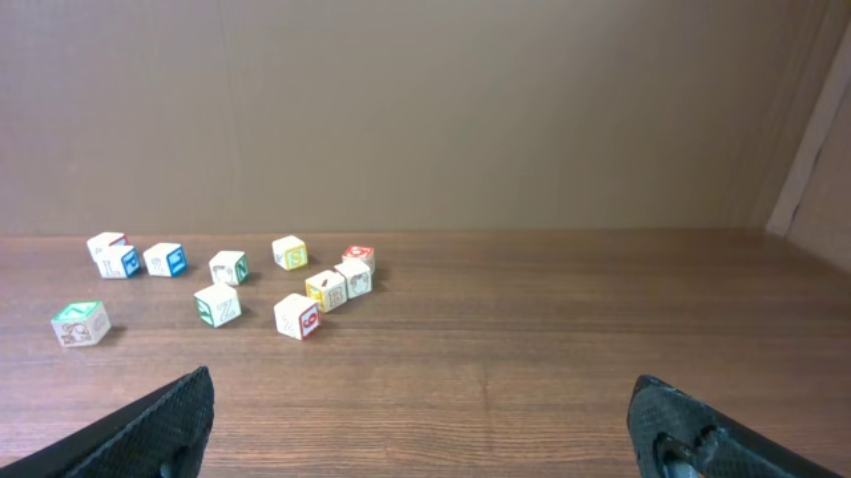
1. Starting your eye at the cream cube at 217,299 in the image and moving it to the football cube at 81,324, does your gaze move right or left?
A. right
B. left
B. left
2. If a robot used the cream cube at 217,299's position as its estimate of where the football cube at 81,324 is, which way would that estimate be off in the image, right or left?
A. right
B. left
A. right
